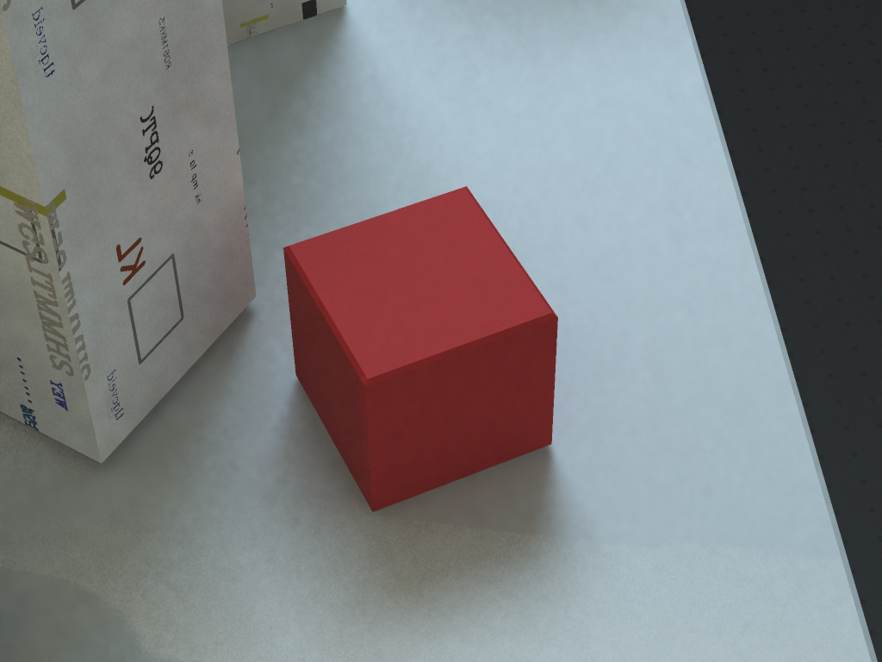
(1) How long would a straight line from the block at x=422, y=346 to the point at x=798, y=316 be? No need to be exact. Don't use digits.
Solution: one thousand eighty millimetres
(2) How long would a straight line from the point at x=176, y=35 to the point at x=34, y=454 be? No need to be exact. Don't use digits.
Solution: one hundred fifteen millimetres
(3) How long would a straight line from the point at x=363, y=470 to the point at x=206, y=91 be? No need to be exact. Don't use digits.
Solution: ninety-four millimetres
(4) How long would a straight line from the point at x=324, y=263 to the point at x=734, y=454 be? No need to be exact. Don't use digits.
Solution: one hundred ten millimetres
